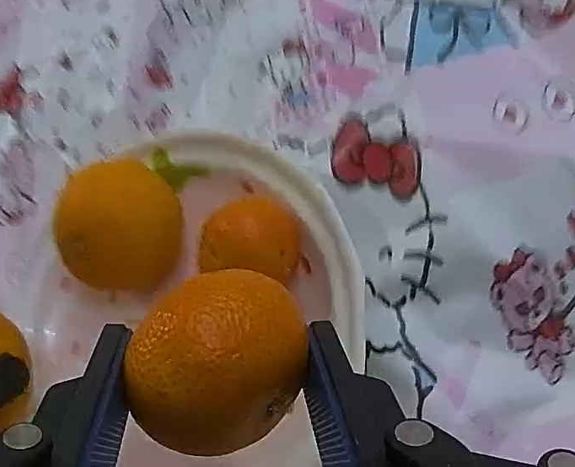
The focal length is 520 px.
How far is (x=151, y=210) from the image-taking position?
0.23 metres

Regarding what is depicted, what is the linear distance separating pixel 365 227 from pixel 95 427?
0.485 feet

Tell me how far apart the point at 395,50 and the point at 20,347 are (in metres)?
0.21

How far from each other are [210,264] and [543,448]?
15.0cm

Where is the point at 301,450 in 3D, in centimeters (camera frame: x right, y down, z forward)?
(0.7, 8.1, 18.3)

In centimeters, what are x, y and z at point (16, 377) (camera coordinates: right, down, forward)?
(-10.6, 5.9, 18.2)

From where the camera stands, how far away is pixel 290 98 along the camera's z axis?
0.24 meters

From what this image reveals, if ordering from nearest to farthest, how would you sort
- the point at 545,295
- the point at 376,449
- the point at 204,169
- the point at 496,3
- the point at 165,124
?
1. the point at 376,449
2. the point at 545,295
3. the point at 496,3
4. the point at 204,169
5. the point at 165,124

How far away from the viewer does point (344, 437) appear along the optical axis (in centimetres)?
8.2

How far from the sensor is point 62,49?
30.5 centimetres

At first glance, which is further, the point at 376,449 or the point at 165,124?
the point at 165,124

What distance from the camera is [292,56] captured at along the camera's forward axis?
24.6 centimetres

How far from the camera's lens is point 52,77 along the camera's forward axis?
30.4 centimetres

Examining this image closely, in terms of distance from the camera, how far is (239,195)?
0.792ft

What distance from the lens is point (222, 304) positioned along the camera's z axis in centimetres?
10.8

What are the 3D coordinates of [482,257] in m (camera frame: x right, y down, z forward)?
(0.072, 0.009, 0.183)

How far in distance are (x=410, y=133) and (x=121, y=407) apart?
0.513 ft

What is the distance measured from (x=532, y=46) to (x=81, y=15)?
0.28m

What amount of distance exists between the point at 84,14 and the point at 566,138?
294 mm

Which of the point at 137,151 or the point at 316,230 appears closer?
the point at 316,230

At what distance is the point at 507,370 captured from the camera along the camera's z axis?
7.09 inches

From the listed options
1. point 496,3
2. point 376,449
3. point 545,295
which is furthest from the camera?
point 496,3

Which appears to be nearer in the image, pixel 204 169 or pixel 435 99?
pixel 435 99
